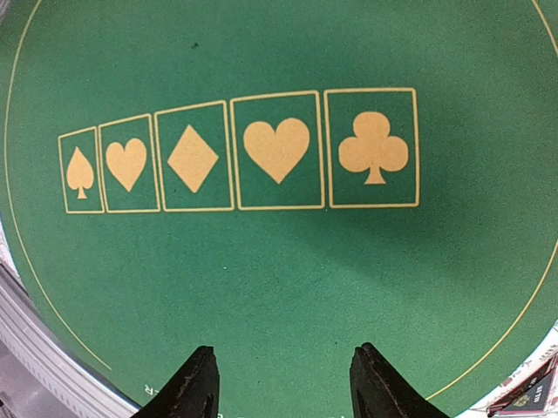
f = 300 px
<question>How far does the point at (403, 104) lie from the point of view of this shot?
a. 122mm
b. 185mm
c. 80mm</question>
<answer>a. 122mm</answer>
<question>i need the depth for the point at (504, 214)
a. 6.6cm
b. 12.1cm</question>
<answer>b. 12.1cm</answer>
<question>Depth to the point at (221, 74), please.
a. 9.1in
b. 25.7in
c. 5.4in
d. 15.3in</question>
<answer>c. 5.4in</answer>
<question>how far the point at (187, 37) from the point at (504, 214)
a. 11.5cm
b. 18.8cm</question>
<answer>b. 18.8cm</answer>
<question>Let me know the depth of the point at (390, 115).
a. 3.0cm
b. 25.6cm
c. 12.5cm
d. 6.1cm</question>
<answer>c. 12.5cm</answer>
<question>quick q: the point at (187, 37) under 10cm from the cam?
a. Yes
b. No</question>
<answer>b. No</answer>
